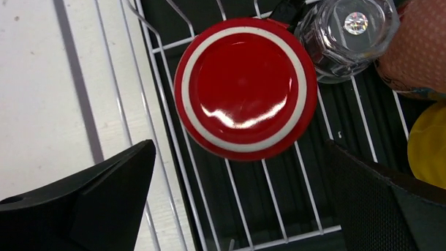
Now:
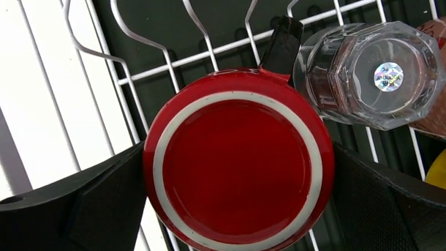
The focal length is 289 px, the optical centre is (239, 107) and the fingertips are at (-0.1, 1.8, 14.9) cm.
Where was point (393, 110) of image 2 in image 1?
[362, 50]
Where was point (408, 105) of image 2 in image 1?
[373, 46]
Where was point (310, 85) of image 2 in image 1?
[303, 43]
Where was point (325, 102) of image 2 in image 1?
[314, 54]
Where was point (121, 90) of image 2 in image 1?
[154, 58]
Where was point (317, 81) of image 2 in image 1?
[307, 38]
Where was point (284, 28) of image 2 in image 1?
[285, 1]
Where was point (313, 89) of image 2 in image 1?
[306, 48]
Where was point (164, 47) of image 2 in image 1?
[190, 22]
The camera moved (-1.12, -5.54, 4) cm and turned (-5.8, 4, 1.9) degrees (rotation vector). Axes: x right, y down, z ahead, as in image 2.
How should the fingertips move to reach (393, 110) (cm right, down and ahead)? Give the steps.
In image 1: (362, 50)
Lens distortion: small
Without the rotation = (362, 50) rotated by (5.8, -4, -1.9) degrees = (339, 17)
Shift in y = 17 - 110 = -93 px
Pixels from centre = 17 - 107 = -90 px
Depth = (focal length * move down - pixels from centre * move ahead) / shift = (289 * (-5.54) - (-90) * 4) / (-93) = (-1601.06 - (-360)) / (-93) = -1241.06 / (-93) = 13.3 cm
Right of the camera = (x - centre x) * depth / focal length = (393 - 239) * 13.3 / 289 = 7.1 cm
Down from the camera = (y - centre y) * depth / focal length = (110 - 107) * 13.3 / 289 = 0.1 cm
Offset = (right, down, depth) - fingertips = (7.1, 0.1, 13.3) - (-0.1, 1.8, 14.9) = (7.2, -1.7, -1.6) cm
Would closing now pinch that exact spot? no
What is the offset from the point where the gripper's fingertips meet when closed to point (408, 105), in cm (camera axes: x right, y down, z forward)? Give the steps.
In image 1: (373, 46)
Lens distortion: small
Without the rotation = (373, 46) rotated by (5.8, -4, -1.9) degrees = (350, 13)
Shift in y = 13 - 105 = -92 px
Pixels from centre = 13 - 107 = -94 px
Depth = (focal length * move down - pixels from centre * move ahead) / shift = (289 * (-5.54) - (-94) * 4) / (-92) = (-1601.06 - (-376)) / (-92) = -1225.06 / (-92) = 13.3 cm
Right of the camera = (x - centre x) * depth / focal length = (408 - 239) * 13.3 / 289 = 7.8 cm
Down from the camera = (y - centre y) * depth / focal length = (105 - 107) * 13.3 / 289 = -0.1 cm
Offset = (right, down, depth) - fingertips = (7.8, -0.1, 13.3) - (-0.1, 1.8, 14.9) = (7.9, -1.9, -1.6) cm
Would closing now pinch that exact spot? no
